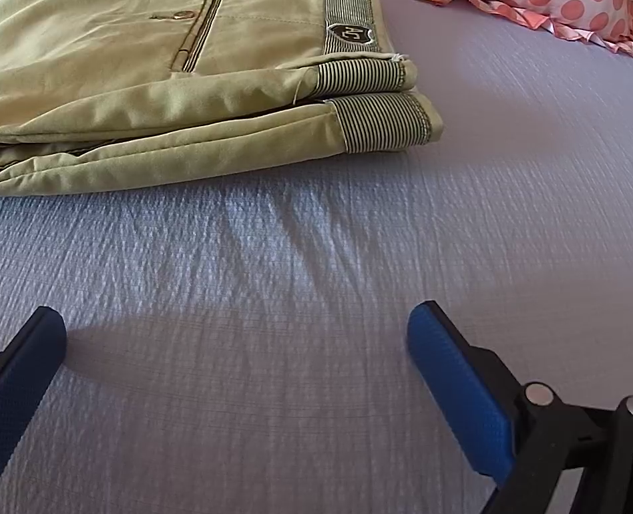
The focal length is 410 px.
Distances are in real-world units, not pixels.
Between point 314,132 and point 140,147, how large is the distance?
0.057m

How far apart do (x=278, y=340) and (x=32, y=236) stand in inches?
3.66

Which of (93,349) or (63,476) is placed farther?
(93,349)

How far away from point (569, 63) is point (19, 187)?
15.11 inches

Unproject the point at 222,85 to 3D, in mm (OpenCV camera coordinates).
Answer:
(-30, -57, 126)

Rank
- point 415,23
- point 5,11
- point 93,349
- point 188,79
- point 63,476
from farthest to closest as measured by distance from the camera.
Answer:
1. point 415,23
2. point 5,11
3. point 188,79
4. point 93,349
5. point 63,476

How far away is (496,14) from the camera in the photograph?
301mm

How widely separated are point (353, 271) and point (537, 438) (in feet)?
0.265

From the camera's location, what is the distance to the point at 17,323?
10.2 centimetres

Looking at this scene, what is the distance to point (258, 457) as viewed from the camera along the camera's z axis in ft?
0.317

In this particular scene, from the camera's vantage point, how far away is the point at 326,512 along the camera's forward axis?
91 mm

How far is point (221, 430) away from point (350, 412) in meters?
0.034

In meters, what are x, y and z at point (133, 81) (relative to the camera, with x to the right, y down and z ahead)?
(-0.071, -0.068, 0.140)

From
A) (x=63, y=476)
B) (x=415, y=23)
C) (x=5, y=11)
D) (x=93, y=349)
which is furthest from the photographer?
(x=415, y=23)

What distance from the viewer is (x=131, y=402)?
9.9cm

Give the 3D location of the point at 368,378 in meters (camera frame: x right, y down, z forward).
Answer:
(0.015, 0.034, 0.113)

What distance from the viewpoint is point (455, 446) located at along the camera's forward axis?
105mm

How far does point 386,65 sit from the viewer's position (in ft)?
0.436

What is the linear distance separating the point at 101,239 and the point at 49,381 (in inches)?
2.14

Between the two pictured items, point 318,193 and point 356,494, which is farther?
point 318,193

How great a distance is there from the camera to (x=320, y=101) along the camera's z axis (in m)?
0.132

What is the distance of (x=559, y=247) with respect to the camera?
0.495 feet

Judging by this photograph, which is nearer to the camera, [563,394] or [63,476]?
[63,476]
